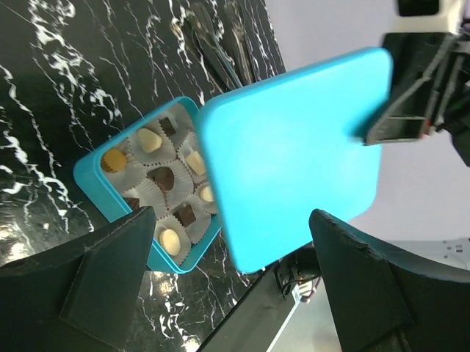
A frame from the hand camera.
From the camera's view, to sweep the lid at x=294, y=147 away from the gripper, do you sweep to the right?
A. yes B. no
A. yes
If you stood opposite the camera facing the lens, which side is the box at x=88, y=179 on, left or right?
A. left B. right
B. right
